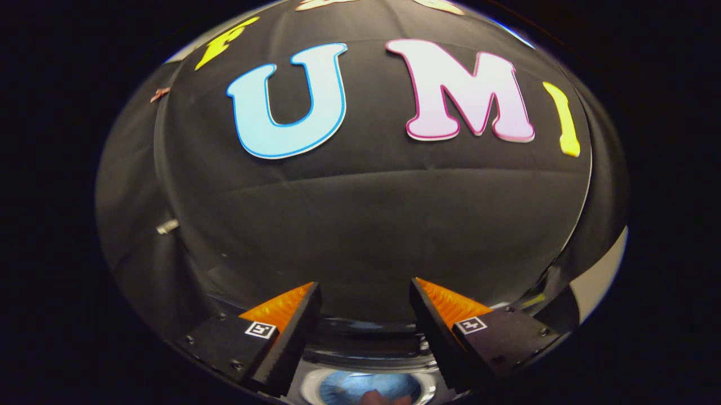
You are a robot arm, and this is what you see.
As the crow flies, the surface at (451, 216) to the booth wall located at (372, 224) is 7 inches.
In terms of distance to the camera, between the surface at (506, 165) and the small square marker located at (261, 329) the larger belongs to the surface at (506, 165).
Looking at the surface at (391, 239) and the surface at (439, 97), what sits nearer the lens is the surface at (439, 97).
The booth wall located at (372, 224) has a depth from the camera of 16 inches.
